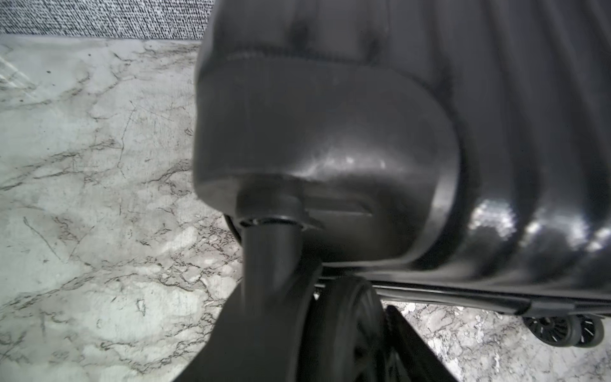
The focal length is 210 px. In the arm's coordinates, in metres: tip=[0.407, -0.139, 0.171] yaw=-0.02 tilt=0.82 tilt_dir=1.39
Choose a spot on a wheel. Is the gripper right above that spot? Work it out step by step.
Wheel: pixel (557, 330)
Going straight down, the gripper lands at: (289, 291)
Error right in the picture: about 0.303 m
Error up in the picture: about -0.043 m
Picture right, in the arm's axes = (cos(yaw), sin(yaw)) = (cos(-0.02), sin(-0.02)) = (1.000, -0.020)
Picture up, in the arm's axes = (-sin(yaw), cos(yaw)) = (0.020, 1.000)
Move = error right * picture right + error up * picture up = 0.303 * (1.000, -0.020) + (-0.043) * (0.020, 1.000) = (0.302, -0.049) m
New position = tip + move = (0.407, -0.139) + (0.302, -0.049) = (0.709, -0.188) m
Length of the move = sqrt(0.302^2 + (-0.049)^2) = 0.306 m
Lined up (within 0.02 m)? 0.306 >= 0.02, so no
